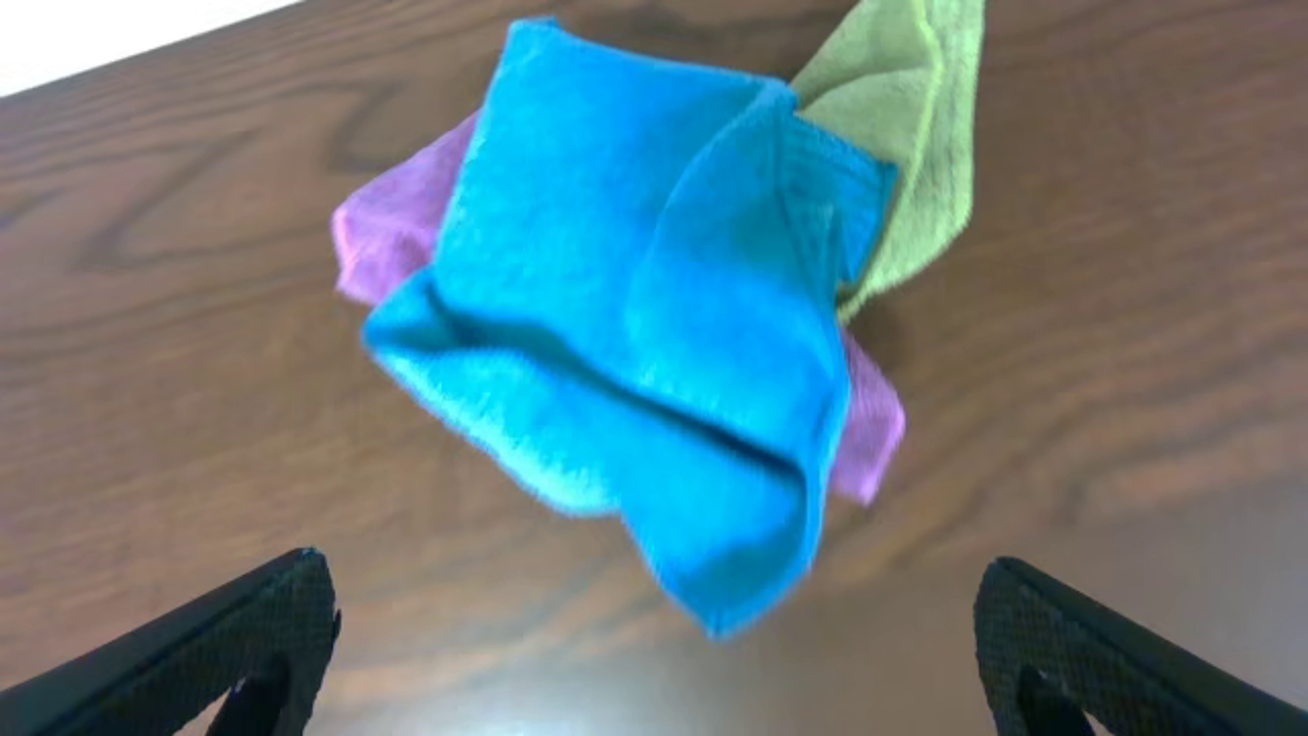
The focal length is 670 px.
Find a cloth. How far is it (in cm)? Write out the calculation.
Position in the image: (665, 207)
Opposite edges: (557, 505), (767, 78)
Size in the image = sqrt((767 - 557)^2 + (505 - 78)^2) = 476 px
Real size ≈ 16.4 cm
Distance from the camera = focal length * real size / size in the image = 670 * 16.4 / 476 = 23.1 cm
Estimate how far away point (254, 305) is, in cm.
31.5
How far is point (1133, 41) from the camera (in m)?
0.290
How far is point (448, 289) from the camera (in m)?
0.243
